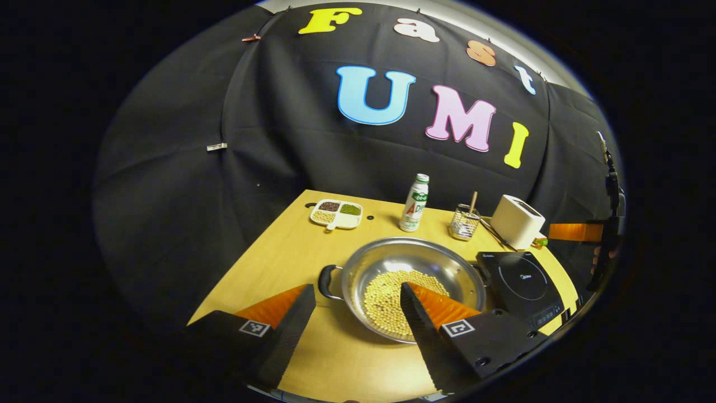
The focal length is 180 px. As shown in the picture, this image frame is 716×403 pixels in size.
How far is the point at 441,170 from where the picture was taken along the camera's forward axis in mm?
752

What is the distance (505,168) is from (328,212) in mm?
944

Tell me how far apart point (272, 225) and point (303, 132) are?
448 mm

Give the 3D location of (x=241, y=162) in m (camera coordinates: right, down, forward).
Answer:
(-0.520, -0.221, 0.663)

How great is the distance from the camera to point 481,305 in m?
0.221

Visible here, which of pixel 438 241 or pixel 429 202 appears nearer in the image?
pixel 438 241

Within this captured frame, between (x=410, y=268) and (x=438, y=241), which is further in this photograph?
(x=438, y=241)

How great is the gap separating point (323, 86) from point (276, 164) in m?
0.438

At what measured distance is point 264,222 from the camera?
804 mm

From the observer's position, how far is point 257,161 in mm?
685

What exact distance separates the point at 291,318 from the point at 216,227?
2.676 ft

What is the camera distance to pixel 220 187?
63.8 cm

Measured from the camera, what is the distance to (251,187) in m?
0.722

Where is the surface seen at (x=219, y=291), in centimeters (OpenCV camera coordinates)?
(-27.9, 19.9, 23.9)

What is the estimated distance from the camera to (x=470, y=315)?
76mm

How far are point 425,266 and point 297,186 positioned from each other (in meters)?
0.640

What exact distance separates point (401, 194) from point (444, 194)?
0.714 feet

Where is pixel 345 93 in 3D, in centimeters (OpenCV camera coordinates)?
(-4.7, -51.9, 60.1)

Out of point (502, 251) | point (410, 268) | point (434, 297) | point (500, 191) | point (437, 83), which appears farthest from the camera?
point (500, 191)

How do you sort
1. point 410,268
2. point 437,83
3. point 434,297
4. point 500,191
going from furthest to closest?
point 500,191 > point 437,83 > point 410,268 > point 434,297

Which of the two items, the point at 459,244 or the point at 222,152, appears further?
the point at 222,152

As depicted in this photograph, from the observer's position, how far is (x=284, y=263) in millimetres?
366

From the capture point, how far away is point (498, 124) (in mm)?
604
